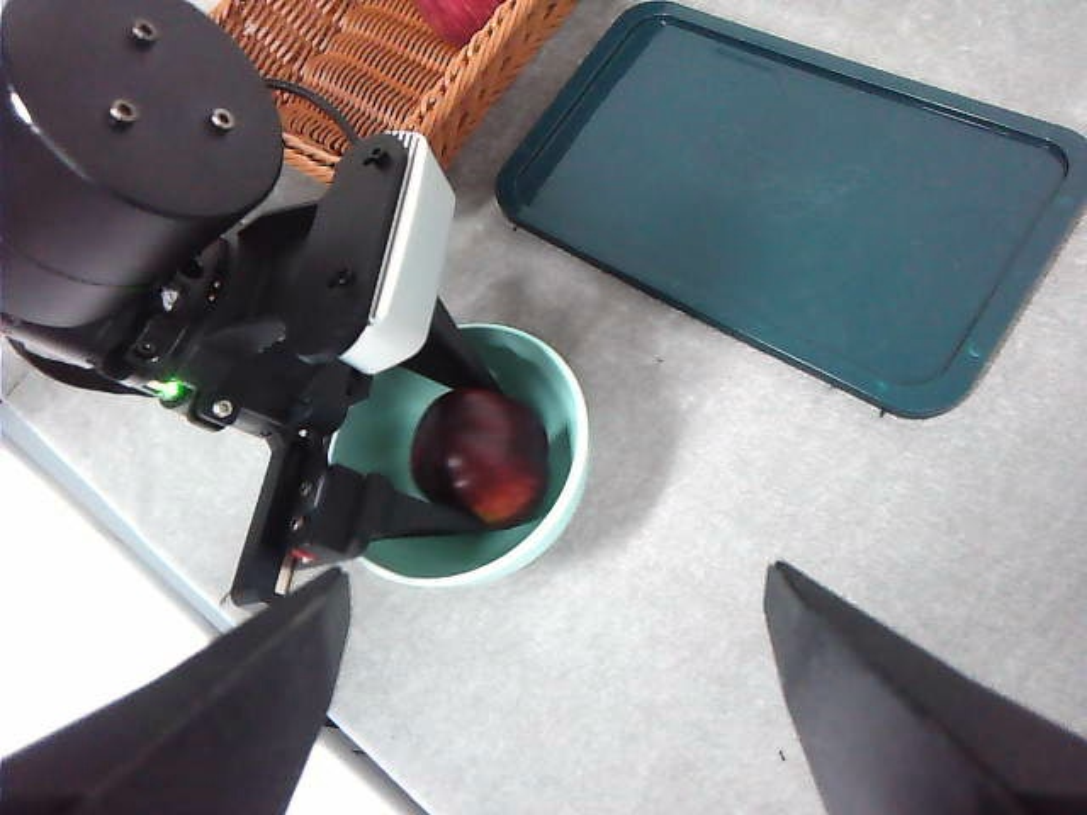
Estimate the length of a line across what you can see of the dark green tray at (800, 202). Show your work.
True size ≈ 27.0 cm
Edges: (576, 72), (1030, 296)
Size in pixels = √((1030 - 576)² + (296 - 72)²) = 506 px
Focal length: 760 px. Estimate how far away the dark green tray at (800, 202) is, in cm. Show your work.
Depth = focal length · true size / size in pixels = 760 · 27.0 / 506 = 40.6 cm
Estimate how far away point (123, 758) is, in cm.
7.2
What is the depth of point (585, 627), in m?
0.34
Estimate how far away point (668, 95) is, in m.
0.43
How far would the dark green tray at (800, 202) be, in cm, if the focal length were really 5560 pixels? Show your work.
Depth = focal length · true size / size in pixels = 5560 · 27.0 / 506 = 296.7 cm
